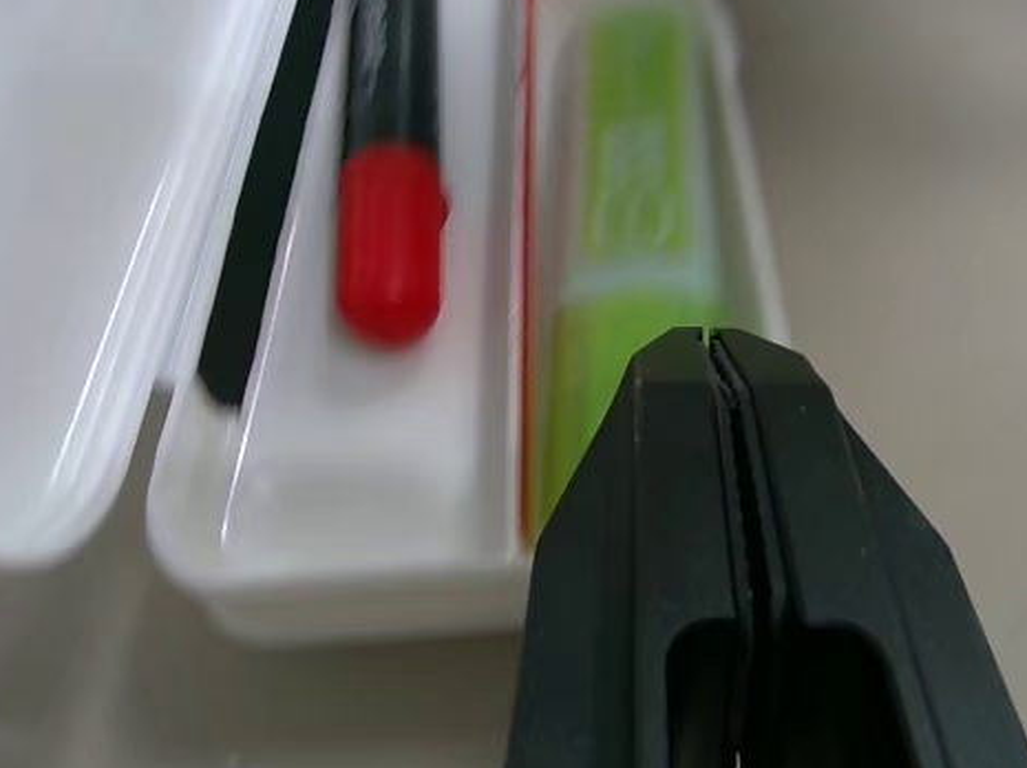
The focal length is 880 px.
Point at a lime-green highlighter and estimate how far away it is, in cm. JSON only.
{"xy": [641, 276], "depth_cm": 13.0}
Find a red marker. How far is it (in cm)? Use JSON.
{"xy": [392, 188], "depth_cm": 14.3}
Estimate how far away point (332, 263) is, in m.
0.152
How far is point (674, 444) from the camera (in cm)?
6.9
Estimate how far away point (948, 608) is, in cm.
6.1
